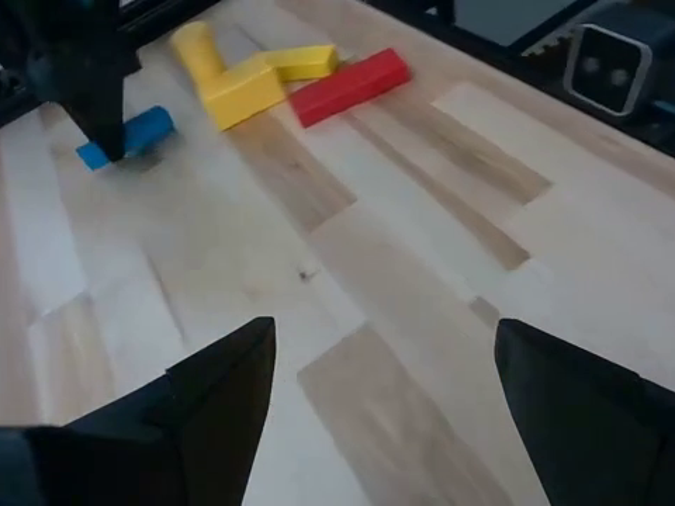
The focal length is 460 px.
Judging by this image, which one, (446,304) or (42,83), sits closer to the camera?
(446,304)

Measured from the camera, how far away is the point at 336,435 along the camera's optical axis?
8.16 inches

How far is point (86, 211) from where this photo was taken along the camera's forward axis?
0.357 meters

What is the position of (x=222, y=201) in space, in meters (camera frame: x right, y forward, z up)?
(-0.080, 0.321, 0.036)

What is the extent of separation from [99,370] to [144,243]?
0.299 ft

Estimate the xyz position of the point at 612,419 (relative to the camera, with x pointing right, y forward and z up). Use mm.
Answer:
(40, 65, -24)

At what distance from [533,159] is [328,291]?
0.473 ft

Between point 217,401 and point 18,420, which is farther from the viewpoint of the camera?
point 18,420

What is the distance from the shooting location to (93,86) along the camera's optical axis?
26.9 centimetres

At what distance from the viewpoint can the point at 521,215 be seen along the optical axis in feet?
0.811

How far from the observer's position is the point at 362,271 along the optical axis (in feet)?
0.836

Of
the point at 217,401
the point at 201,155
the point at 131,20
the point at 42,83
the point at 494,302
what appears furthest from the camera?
the point at 131,20

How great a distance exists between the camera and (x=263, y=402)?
94 millimetres

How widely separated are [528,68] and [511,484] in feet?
0.865

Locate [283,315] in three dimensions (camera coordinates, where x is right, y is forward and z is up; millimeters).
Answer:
(-30, 252, -35)

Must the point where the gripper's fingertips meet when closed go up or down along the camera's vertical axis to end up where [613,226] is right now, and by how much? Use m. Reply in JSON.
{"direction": "up", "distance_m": 0.033}

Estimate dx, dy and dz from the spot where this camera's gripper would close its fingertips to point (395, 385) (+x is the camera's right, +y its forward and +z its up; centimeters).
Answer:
(1.5, 10.4, -4.2)

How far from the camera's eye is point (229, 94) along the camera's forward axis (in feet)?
1.159

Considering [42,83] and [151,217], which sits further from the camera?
[151,217]

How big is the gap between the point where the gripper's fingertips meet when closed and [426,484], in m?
0.110

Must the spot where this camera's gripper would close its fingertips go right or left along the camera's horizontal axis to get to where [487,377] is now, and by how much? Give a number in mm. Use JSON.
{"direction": "right", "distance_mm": 56}

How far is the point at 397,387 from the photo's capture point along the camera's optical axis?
212 mm

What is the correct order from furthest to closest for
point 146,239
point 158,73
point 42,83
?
1. point 158,73
2. point 146,239
3. point 42,83

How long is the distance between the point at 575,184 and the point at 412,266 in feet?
0.333

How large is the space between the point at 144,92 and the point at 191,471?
454 millimetres

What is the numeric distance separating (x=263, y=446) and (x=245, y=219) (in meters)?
0.147

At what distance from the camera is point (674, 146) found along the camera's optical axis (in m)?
0.243
